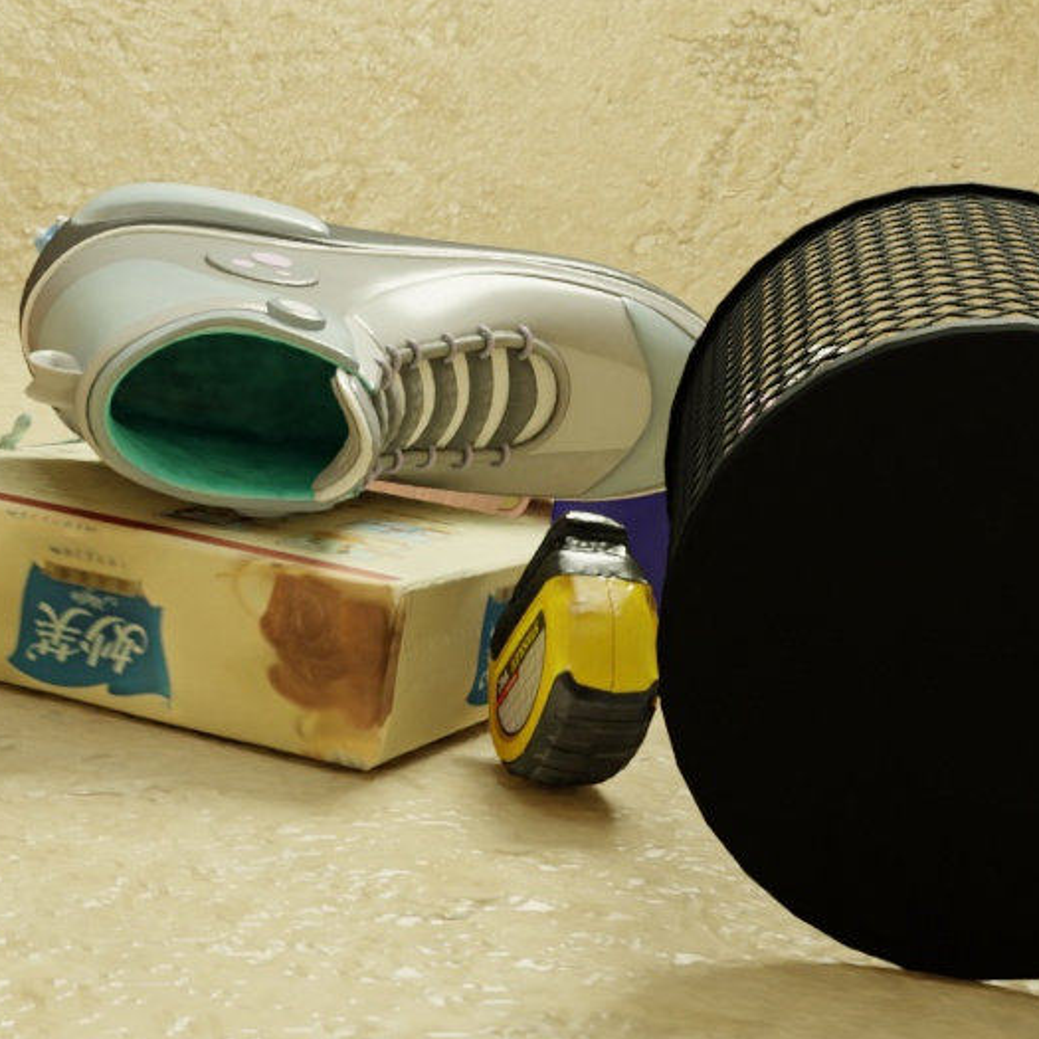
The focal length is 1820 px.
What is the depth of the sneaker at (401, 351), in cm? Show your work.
Edges: (21, 310), (667, 438)
Real span across the line of sight ≈ 21.1 cm
Span in pixels = √((667 − 21)² + (438 − 310)²) = 659 px
Depth = focal length × real span / span in pixels = 1820 × 21.1 / 659 = 58.3 cm
